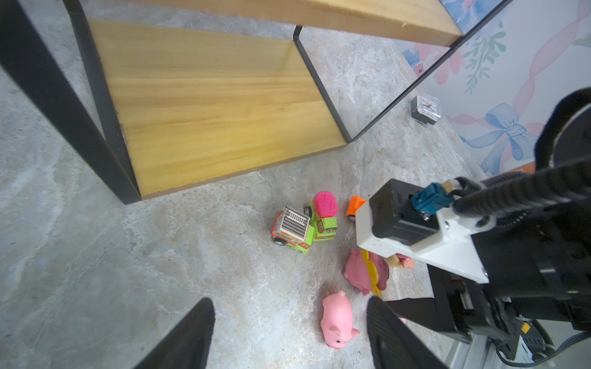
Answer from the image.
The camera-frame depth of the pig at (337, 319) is 0.21 meters.
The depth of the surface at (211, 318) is 0.09 meters.
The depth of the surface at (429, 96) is 0.47 meters.
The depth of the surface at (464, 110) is 0.56 meters.
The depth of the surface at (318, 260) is 0.25 meters.
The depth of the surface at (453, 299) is 0.15 meters.
